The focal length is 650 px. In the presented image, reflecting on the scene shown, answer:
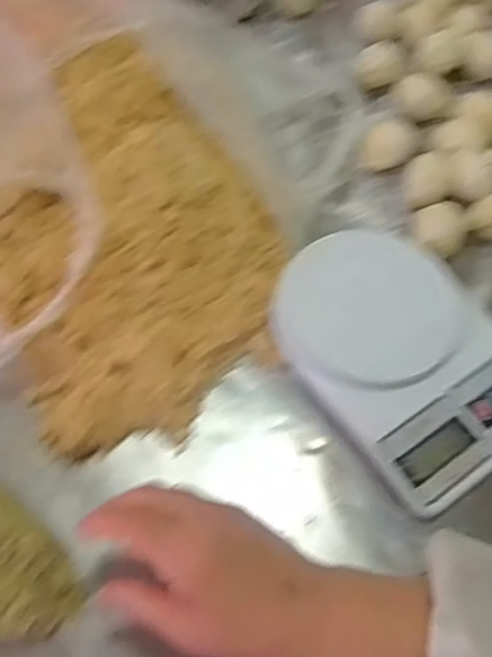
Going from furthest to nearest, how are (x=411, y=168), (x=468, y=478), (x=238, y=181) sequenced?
(x=411, y=168)
(x=238, y=181)
(x=468, y=478)

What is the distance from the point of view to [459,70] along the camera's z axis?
68.1cm

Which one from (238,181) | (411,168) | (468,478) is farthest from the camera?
(411,168)

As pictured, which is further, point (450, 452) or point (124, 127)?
point (124, 127)

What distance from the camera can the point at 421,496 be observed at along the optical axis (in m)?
0.449

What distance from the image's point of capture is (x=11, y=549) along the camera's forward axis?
0.392m

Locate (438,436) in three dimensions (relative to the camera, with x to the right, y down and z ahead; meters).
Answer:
(0.139, 0.079, 0.469)

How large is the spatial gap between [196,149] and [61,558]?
1.056 feet

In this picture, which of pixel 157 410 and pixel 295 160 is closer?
pixel 157 410

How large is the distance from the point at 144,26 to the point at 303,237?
0.723 feet

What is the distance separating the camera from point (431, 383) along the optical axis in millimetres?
479

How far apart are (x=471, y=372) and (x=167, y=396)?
22.5 centimetres

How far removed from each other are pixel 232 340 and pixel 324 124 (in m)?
0.264

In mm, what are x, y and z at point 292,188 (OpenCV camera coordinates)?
(42, -126, 600)

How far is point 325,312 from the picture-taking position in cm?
49.4

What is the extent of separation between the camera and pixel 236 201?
1.716 ft

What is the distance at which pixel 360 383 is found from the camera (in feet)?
1.556

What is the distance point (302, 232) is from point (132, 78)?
193 mm

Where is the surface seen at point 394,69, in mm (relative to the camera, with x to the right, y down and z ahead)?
(145, -251, 652)

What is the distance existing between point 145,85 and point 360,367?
0.289 metres

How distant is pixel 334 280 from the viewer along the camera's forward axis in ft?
1.635

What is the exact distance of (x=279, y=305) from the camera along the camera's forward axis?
0.505 metres

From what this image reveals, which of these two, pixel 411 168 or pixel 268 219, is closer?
pixel 268 219
